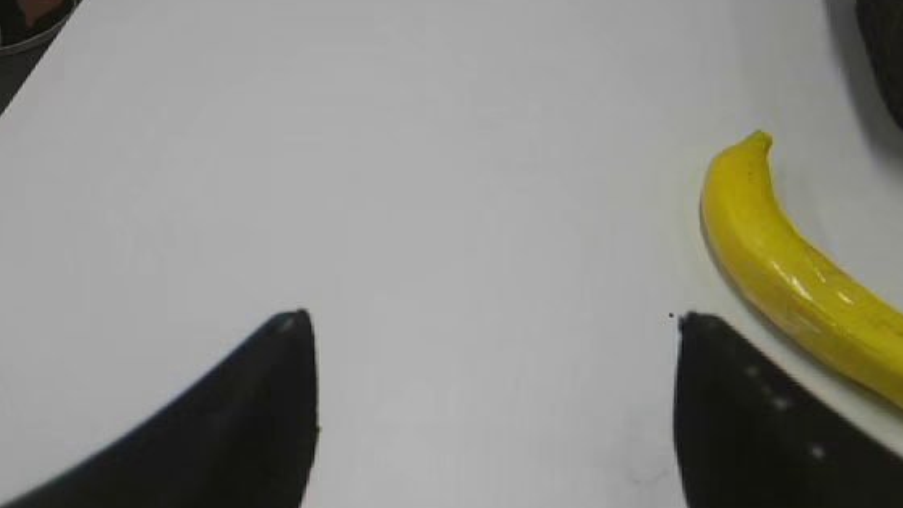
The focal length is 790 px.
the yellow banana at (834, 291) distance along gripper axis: 21.7 centimetres
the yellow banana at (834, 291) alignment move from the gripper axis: right 15.6 centimetres, then down 10.9 centimetres
